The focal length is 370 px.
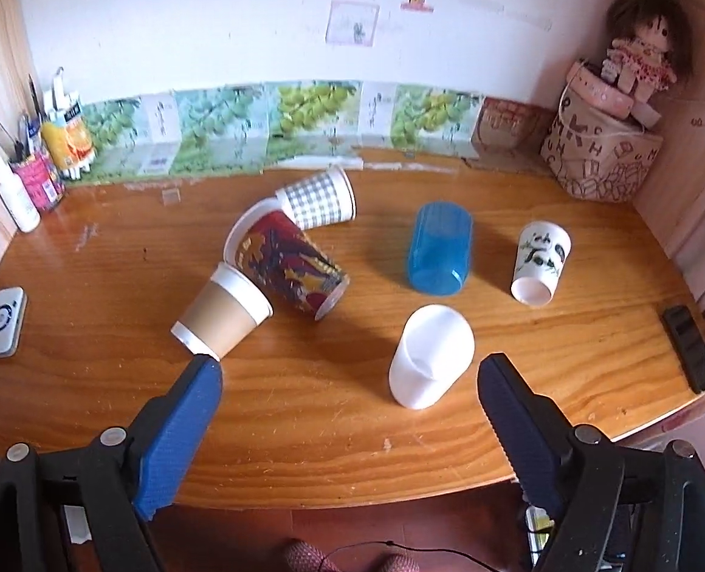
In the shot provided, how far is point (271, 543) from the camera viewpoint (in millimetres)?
801

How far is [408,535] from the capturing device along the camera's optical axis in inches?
33.26

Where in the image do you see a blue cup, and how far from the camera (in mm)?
[440,248], 392 mm

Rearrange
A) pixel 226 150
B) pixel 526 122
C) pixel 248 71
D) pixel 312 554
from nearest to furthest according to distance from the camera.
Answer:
1. pixel 248 71
2. pixel 226 150
3. pixel 526 122
4. pixel 312 554

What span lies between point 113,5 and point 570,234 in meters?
0.792

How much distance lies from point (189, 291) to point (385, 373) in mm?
230

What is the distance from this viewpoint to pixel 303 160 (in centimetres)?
54.9

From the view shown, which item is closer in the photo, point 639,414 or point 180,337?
point 180,337

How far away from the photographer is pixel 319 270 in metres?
0.350

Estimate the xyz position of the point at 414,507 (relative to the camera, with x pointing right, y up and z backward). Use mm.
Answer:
(173, -618, -897)

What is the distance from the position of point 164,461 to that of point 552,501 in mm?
84

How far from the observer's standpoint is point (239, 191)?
498 millimetres

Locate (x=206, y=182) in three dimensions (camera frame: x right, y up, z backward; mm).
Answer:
(-214, 150, -504)

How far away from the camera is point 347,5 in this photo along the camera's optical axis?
1.381 feet

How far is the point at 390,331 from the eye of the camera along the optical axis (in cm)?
38.8

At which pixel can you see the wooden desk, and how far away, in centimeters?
(321, 436), 31.5 centimeters

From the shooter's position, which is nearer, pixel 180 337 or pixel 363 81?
pixel 180 337

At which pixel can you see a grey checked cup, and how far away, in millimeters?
(321, 200), 423 millimeters

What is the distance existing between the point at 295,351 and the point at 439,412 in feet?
0.501

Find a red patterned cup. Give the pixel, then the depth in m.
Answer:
[288,264], 0.348 m

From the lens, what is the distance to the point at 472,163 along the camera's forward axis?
1.946ft

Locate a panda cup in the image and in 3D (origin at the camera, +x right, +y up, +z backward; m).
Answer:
(540, 263), at (0.216, 0.023, -0.389)

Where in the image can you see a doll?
[648,55]
